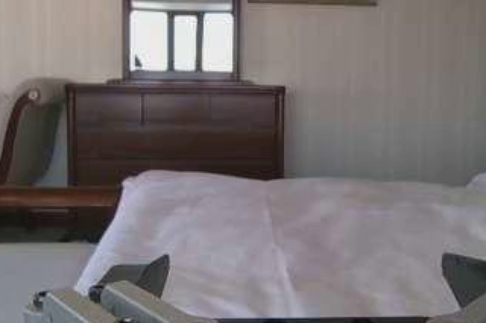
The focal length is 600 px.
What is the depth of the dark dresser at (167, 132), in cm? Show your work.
Actual span ≈ 111.6 cm
Edges: (69, 132), (283, 132)
Span in pixels = 283 - 69 = 214 px
Depth = focal length * actual span / span in pixels = 600 * 111.6 / 214 = 312.9 cm
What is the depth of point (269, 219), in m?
1.156
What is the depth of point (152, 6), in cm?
352.2
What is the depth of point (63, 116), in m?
3.366
